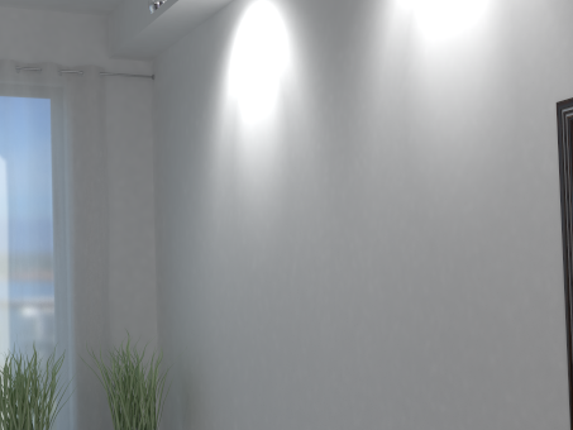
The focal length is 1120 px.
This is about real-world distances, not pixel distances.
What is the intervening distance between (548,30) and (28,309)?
15.3 feet

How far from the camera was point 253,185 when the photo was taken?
6257 mm

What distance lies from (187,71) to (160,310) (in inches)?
66.4

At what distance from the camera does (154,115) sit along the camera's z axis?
7940 millimetres

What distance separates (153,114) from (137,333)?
1539 mm

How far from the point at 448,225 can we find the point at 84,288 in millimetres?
3817

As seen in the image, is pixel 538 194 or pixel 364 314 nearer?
pixel 538 194

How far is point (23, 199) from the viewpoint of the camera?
753 cm

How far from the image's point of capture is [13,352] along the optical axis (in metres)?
7.36

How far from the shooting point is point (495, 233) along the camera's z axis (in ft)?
13.5

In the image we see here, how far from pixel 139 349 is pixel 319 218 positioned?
277 cm

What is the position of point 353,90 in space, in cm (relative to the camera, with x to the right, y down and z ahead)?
(31, -57, 516)

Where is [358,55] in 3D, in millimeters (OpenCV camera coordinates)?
(329, -726, 5118)

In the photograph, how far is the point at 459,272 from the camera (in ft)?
14.2

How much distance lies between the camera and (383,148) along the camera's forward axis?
4.89m

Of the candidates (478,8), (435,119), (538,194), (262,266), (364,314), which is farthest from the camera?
(262,266)

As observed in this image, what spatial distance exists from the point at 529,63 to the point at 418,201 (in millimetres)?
894

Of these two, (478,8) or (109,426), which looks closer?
(478,8)

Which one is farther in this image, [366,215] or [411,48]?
[366,215]

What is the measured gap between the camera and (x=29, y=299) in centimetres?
750

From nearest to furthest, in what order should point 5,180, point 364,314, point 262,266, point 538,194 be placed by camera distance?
point 538,194
point 364,314
point 262,266
point 5,180

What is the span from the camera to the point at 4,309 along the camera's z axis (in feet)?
24.2

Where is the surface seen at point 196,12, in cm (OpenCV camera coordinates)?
(-53, -121, 678)
